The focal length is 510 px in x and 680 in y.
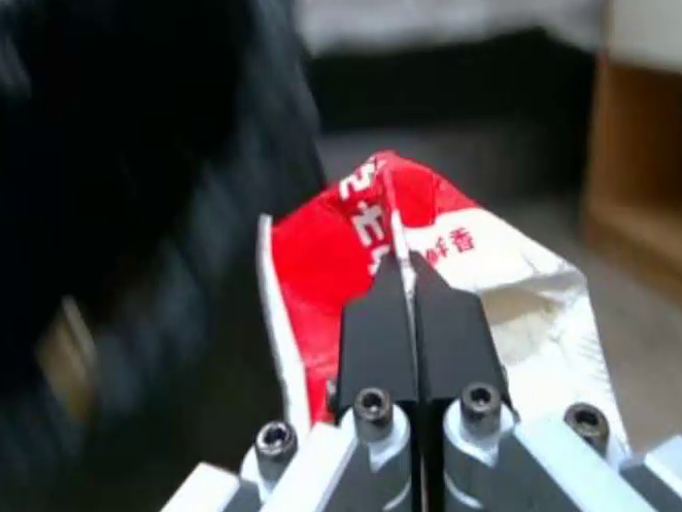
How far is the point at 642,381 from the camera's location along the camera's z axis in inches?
24.61

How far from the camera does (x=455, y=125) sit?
2.870ft

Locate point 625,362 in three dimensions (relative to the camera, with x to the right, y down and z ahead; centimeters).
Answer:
(37.9, 10.6, 65.9)

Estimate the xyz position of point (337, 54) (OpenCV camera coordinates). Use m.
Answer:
(-0.005, -0.224, 0.743)

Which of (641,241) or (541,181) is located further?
(541,181)

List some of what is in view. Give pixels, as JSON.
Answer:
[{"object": "packet", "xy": [356, 262]}]

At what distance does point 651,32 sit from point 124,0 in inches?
28.78

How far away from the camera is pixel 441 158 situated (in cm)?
93.2

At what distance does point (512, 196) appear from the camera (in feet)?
3.543

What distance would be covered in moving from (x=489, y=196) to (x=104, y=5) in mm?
851

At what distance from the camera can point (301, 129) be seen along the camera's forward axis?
0.256 m

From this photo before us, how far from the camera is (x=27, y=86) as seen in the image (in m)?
0.330

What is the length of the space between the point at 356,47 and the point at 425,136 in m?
0.192

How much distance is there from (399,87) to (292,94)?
0.577m

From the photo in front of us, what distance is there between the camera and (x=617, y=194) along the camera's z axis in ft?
2.925

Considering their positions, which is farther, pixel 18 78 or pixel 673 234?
pixel 673 234

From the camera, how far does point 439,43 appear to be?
0.789m
